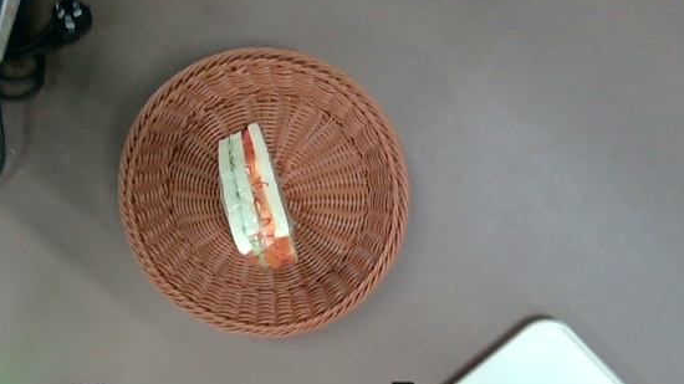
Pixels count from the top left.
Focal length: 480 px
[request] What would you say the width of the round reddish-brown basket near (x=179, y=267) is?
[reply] 289 mm
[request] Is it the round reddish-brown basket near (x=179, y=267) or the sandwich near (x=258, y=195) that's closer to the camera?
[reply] The sandwich
